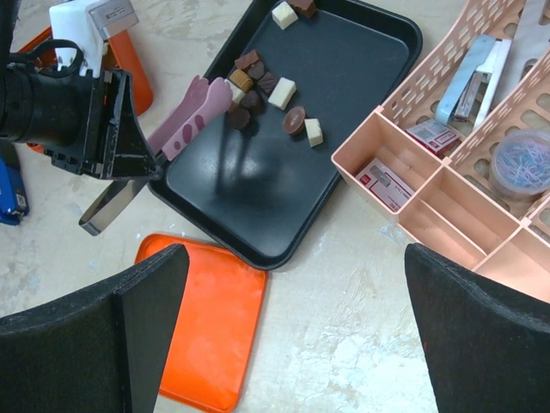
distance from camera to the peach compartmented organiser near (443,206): 38.2 cm
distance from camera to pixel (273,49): 51.1 cm
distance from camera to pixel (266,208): 46.5 cm
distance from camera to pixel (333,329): 40.7 cm
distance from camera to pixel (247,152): 49.1 cm
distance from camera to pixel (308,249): 43.6 cm
